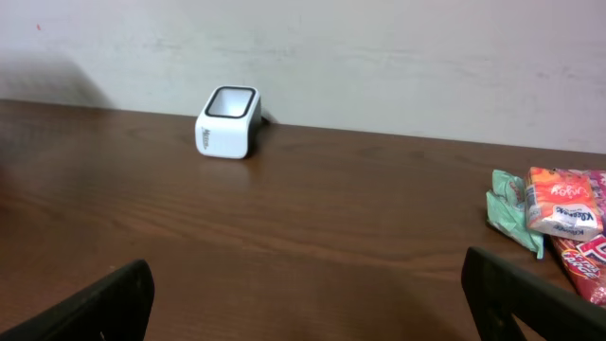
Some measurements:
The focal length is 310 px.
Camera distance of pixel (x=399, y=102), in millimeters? Approximately 578 millimeters
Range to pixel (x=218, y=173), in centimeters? Approximately 46.6 centimeters
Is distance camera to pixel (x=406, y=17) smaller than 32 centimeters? Nope
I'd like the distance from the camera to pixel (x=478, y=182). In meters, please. Approximately 0.464 meters
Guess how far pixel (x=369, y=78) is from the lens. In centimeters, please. Approximately 56.5 centimeters
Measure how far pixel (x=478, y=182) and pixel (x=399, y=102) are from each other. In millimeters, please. Approximately 203 millimeters
